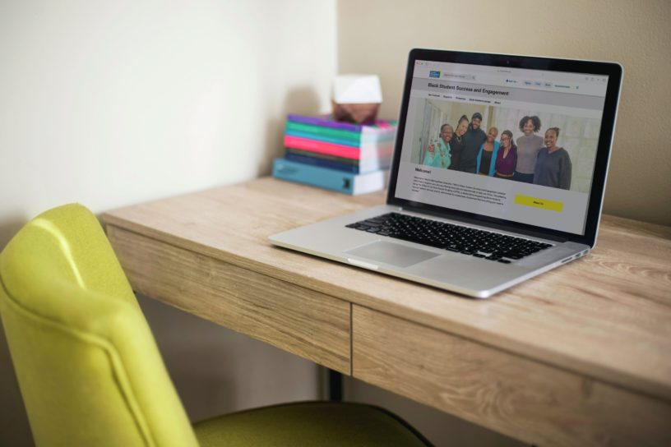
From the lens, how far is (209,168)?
1.50m

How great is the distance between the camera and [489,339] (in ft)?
2.64

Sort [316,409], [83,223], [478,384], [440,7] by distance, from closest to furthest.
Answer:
[478,384]
[83,223]
[316,409]
[440,7]

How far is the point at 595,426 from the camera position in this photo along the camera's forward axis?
750mm

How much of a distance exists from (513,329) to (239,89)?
3.04 ft

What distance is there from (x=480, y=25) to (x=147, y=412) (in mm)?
1072

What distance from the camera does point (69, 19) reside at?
122 cm

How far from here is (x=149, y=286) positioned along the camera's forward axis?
1274 millimetres

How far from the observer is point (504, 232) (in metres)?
1.16

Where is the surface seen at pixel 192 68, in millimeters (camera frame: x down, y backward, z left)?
(-320, -1418, 296)

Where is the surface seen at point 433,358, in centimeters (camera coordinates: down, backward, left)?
(17, -87, -12)

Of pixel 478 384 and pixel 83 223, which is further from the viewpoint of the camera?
pixel 83 223

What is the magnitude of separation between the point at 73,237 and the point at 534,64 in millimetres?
761

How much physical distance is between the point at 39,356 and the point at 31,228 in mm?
292

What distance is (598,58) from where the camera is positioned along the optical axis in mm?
1267

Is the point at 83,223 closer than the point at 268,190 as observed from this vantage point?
Yes

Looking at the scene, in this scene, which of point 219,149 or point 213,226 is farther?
point 219,149

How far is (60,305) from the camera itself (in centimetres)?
63

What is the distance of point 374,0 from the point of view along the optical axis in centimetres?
158

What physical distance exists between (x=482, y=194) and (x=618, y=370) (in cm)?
52

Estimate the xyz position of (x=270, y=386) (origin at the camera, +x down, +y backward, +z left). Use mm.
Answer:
(416, -1752, 167)

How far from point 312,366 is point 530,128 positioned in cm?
97

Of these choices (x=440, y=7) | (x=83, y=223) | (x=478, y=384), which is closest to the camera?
(x=478, y=384)
